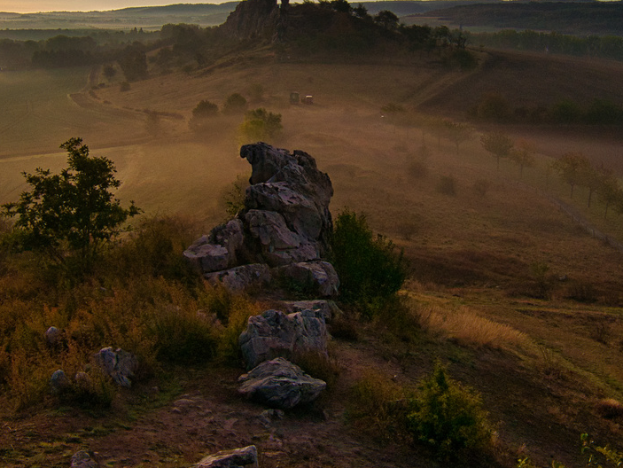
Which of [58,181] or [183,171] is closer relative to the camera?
[58,181]

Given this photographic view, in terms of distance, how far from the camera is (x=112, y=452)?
10.8 metres

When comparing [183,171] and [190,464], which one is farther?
[183,171]

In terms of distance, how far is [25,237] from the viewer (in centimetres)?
2080

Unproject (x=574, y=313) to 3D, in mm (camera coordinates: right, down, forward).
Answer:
(13167, 3911, 30876)

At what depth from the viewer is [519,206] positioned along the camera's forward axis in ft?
188

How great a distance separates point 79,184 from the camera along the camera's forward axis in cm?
2136

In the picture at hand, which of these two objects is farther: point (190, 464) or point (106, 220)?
point (106, 220)

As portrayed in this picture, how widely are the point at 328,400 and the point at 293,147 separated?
191ft

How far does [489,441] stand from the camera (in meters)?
12.9

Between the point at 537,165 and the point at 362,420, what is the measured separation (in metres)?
71.9

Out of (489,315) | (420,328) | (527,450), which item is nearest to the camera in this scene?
(527,450)

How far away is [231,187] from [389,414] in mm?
31604

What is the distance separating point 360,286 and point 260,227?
3.76 meters

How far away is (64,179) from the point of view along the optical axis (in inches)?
863

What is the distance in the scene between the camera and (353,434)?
40.5 ft

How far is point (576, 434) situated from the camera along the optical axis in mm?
15162

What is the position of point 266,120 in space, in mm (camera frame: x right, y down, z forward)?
(-5110, -13293, 72039)

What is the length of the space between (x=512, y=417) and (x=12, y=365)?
1119cm

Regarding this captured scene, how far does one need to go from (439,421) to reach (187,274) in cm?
918

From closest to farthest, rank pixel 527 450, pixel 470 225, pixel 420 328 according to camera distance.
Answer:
pixel 527 450
pixel 420 328
pixel 470 225

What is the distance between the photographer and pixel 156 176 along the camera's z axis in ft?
207

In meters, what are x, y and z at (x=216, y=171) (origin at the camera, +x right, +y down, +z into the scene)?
(-8.94, -6.10, 60.22)
